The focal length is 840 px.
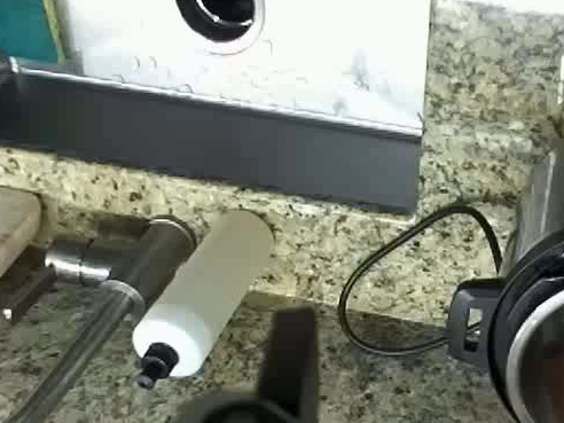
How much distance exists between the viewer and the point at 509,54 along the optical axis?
2.131ft

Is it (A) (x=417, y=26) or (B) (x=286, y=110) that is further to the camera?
(B) (x=286, y=110)

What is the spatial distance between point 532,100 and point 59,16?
1.828ft

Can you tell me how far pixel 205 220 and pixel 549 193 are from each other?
375 mm

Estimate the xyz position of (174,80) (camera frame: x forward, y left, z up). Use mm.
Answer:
(967, 116, 144)

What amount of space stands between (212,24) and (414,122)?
0.236 metres

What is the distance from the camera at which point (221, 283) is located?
2.496 feet

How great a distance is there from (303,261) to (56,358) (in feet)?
0.808

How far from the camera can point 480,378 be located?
2.478ft

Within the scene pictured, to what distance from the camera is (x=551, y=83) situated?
64.8 cm

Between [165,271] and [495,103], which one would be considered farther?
[165,271]

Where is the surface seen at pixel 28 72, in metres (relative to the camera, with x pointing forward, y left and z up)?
(1.034, 0.290, 0.159)

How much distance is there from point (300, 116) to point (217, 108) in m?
0.094

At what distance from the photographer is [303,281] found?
33.53 inches

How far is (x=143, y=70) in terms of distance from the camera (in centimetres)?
97.6

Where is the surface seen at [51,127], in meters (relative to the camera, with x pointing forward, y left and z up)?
(0.938, 0.241, 0.087)

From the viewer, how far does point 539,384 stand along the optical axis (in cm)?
56.4

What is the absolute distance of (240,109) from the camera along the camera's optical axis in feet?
3.112

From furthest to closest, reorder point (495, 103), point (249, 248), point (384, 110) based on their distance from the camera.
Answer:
point (384, 110)
point (249, 248)
point (495, 103)

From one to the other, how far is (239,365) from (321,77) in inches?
12.34

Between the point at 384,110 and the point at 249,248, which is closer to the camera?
the point at 249,248

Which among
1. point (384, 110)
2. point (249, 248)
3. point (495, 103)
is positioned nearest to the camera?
point (495, 103)

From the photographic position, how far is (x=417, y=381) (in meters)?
0.764
